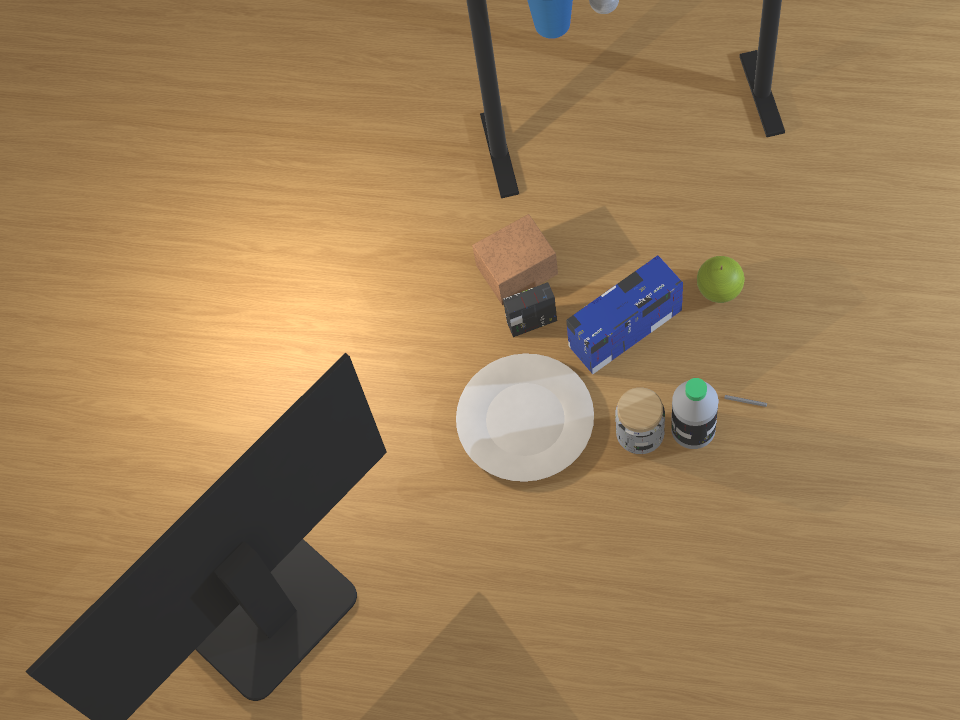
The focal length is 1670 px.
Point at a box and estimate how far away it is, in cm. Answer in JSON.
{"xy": [625, 314], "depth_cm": 245.4}
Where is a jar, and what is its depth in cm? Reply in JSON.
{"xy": [640, 420], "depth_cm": 238.0}
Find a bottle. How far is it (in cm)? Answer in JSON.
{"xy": [694, 413], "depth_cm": 235.6}
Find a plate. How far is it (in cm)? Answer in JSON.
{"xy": [525, 417], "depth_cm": 250.0}
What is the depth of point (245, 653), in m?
2.382
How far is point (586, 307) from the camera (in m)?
2.465
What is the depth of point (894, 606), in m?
2.337
